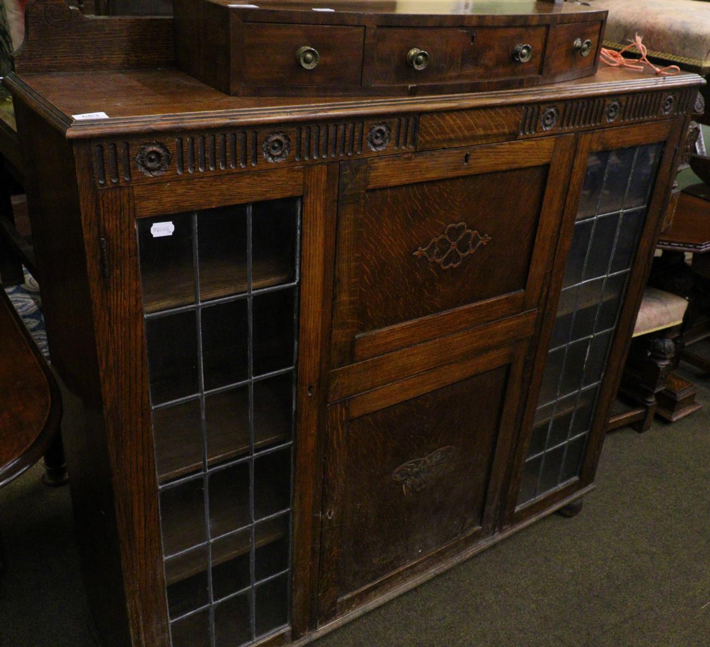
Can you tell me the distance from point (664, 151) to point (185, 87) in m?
1.23

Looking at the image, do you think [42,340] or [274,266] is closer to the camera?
[274,266]

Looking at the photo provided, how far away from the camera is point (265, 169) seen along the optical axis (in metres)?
1.17

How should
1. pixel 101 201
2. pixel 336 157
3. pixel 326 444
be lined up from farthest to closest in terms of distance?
pixel 326 444 > pixel 336 157 > pixel 101 201

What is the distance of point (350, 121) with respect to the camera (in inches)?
47.9

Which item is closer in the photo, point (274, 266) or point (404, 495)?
point (274, 266)

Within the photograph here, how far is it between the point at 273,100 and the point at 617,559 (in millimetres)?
1732

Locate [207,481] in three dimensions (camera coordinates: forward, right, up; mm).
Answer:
(1399, -289, -309)

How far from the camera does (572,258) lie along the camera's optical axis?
180cm

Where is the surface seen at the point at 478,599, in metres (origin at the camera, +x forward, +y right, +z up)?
(2.00, 0.35, -0.77)

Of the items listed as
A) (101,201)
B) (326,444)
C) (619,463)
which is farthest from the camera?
(619,463)

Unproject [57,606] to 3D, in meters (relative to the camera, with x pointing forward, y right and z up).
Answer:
(1.92, -0.80, -0.76)

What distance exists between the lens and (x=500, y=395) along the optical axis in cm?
185

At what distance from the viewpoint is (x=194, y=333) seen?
1.24 meters

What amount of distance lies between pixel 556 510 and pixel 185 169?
5.63ft

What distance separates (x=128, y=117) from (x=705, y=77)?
7.17 feet

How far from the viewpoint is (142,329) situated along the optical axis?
1.17 metres

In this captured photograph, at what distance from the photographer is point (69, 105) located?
1.09 m

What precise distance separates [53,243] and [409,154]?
26.1 inches

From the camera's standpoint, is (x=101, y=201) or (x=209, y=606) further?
(x=209, y=606)

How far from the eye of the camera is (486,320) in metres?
1.68

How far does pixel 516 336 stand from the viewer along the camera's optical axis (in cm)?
177

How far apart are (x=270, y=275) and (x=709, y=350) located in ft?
8.76
